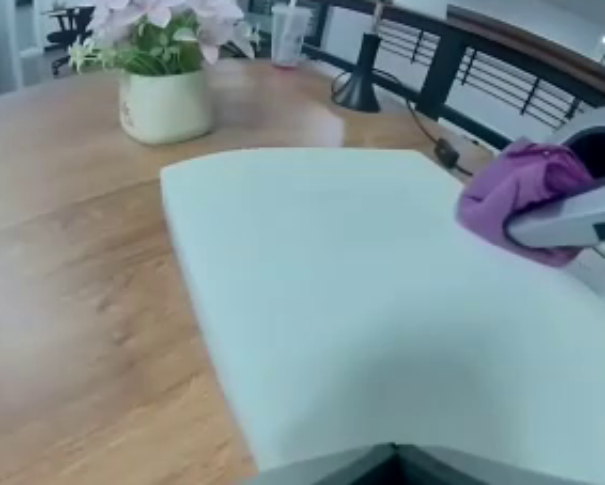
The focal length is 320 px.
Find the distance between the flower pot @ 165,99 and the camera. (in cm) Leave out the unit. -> 36.1
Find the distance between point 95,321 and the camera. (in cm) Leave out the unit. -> 19.7
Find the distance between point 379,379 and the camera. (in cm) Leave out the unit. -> 12.5
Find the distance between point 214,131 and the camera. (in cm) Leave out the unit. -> 43.0
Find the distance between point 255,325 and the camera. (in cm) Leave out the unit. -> 14.2
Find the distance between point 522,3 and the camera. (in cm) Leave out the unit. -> 347.0
